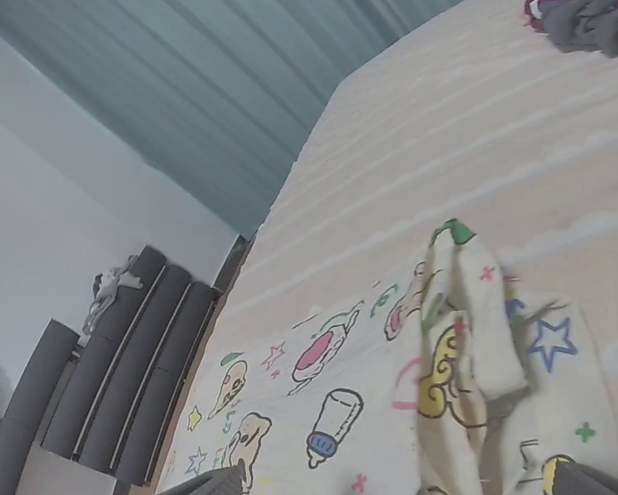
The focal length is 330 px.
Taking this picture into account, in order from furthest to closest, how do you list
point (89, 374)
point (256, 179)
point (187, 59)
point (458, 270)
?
point (256, 179) → point (187, 59) → point (89, 374) → point (458, 270)

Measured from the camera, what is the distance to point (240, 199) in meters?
2.23

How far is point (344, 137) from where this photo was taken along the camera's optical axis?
24.75 inches

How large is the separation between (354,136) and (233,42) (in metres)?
1.34

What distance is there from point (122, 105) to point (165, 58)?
1.407 ft

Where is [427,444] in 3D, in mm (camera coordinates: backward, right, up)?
(-91, 37, -64)

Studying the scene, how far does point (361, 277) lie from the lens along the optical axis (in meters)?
0.28

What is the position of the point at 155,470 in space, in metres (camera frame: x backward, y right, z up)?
(-1.345, -0.789, -1.006)

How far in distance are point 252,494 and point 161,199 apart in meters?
2.18

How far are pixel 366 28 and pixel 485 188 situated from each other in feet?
4.79

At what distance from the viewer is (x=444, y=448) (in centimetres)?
9.0

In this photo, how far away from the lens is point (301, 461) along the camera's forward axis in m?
0.13

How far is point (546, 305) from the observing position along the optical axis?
12.1 cm

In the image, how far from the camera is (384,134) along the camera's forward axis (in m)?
0.47

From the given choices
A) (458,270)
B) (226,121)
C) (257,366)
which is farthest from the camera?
(226,121)

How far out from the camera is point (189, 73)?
169.3 centimetres

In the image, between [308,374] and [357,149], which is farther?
[357,149]

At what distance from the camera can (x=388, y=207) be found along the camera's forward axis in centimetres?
31.9

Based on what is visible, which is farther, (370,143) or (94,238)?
(94,238)

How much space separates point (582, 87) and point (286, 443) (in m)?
0.35

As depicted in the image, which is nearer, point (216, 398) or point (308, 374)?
point (308, 374)

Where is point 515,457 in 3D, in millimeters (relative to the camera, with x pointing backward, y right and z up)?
(-98, 80, -83)

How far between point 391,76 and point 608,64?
56.0cm
